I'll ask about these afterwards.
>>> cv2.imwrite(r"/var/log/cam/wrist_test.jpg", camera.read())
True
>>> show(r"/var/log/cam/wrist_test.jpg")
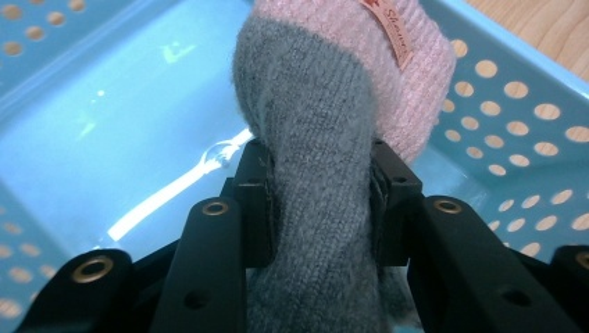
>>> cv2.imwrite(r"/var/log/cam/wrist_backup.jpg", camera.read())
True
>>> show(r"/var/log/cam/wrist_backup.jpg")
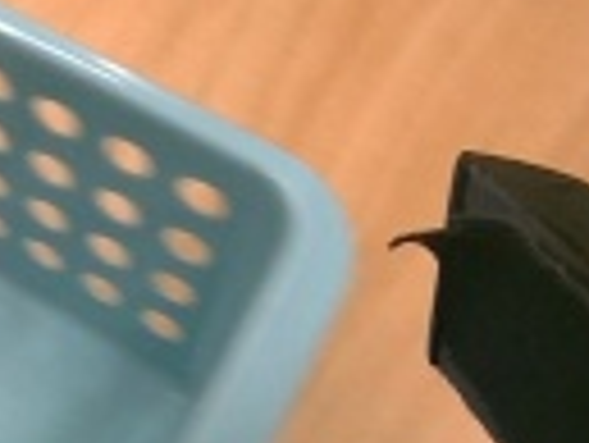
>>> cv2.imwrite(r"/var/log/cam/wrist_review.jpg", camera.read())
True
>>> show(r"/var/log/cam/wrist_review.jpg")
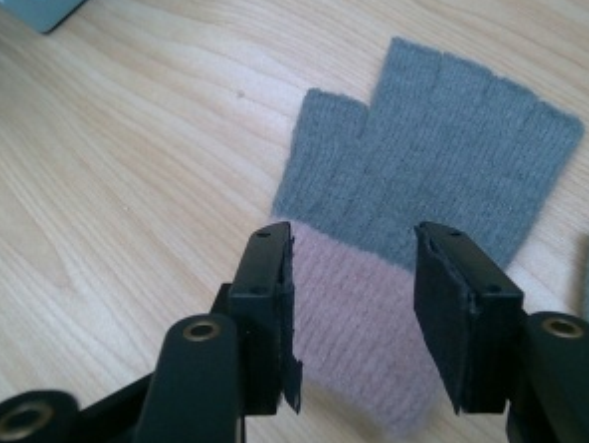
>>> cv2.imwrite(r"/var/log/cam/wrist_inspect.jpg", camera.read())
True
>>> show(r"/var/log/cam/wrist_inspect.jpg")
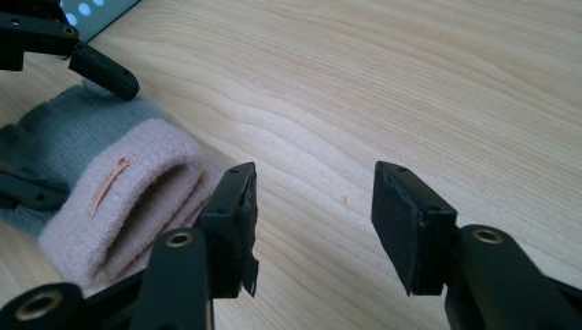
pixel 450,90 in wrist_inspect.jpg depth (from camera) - 185 mm
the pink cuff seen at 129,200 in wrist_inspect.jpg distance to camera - 125 mm
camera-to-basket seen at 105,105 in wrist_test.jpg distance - 192 mm
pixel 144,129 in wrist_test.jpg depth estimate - 188 mm
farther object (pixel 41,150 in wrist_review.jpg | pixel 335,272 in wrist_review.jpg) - pixel 41,150 in wrist_review.jpg
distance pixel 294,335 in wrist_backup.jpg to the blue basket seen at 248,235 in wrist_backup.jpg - 29 mm
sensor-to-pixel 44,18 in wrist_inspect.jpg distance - 174 mm
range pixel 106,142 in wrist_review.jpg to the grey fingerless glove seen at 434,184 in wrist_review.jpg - 150 mm
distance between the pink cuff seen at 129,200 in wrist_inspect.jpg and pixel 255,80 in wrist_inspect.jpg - 125 mm
